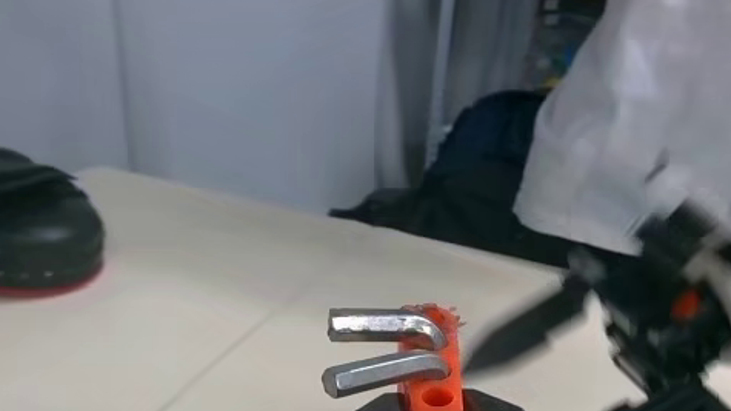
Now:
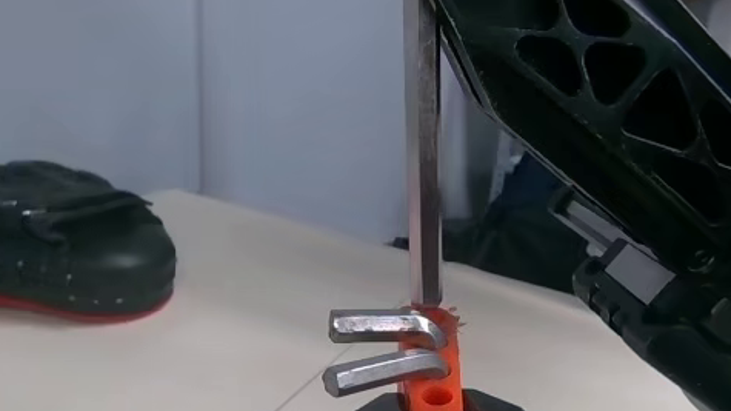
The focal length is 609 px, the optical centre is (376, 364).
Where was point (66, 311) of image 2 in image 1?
out of view
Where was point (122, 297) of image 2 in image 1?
[51, 271]
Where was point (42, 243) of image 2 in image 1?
out of view
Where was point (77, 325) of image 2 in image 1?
[7, 300]
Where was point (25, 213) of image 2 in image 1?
out of view
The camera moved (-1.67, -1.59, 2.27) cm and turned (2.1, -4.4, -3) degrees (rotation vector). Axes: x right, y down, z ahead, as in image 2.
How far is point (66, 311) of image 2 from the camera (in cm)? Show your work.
Same point in image 1: out of view, so can't triangulate
Estimated depth ≈ 46.1 cm
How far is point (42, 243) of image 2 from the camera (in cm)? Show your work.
Same point in image 1: out of view, so can't triangulate
Estimated depth ≈ 43.6 cm
